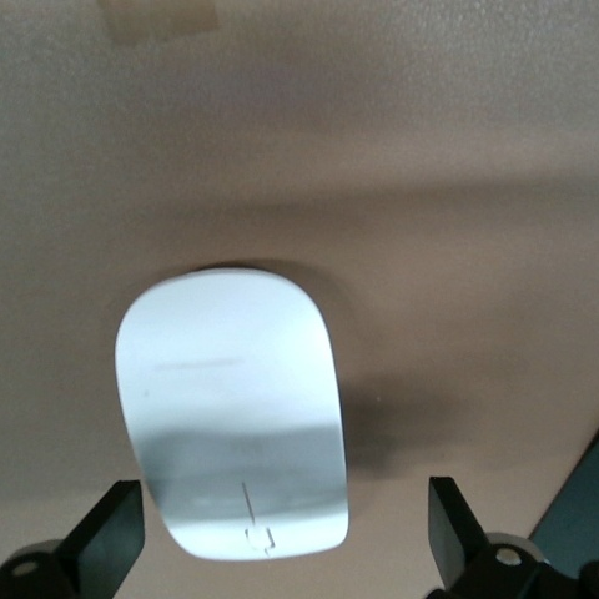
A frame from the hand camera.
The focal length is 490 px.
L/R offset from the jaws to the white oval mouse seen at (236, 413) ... left by 13 mm
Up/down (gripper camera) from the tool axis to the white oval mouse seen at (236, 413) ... up
